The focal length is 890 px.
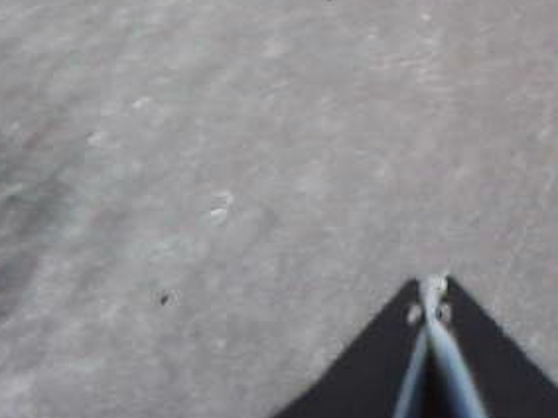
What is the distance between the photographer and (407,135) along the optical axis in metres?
0.38

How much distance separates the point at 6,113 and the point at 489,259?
1.060 ft

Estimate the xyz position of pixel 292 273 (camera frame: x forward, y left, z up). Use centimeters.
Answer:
(33.3, -0.5, -2.3)

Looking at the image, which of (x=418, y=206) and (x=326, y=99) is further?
(x=326, y=99)

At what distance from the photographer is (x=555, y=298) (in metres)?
0.28

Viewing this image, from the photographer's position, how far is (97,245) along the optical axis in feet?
1.29

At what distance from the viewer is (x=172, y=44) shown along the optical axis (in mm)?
528

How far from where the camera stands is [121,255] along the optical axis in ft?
1.25

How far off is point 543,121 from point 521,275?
0.283ft

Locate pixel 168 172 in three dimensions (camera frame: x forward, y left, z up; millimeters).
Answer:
(419, 49, 17)

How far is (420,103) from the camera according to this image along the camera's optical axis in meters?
0.39

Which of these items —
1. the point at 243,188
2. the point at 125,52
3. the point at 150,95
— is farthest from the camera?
the point at 125,52

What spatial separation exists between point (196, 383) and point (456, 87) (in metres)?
0.17

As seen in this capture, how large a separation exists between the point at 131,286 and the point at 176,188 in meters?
0.06

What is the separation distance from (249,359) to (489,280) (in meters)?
0.08

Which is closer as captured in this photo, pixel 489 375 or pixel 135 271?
pixel 489 375

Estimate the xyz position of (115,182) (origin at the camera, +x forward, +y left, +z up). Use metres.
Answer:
(0.427, 0.074, 0.013)

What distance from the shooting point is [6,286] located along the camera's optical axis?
391mm

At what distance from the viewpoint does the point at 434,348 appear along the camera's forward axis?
11.1 centimetres

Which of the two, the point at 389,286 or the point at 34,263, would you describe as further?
the point at 34,263

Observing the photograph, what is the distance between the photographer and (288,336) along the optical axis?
30.9cm

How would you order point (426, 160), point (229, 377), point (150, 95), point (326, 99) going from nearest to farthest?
point (229, 377), point (426, 160), point (326, 99), point (150, 95)

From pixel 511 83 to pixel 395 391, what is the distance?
0.998 feet
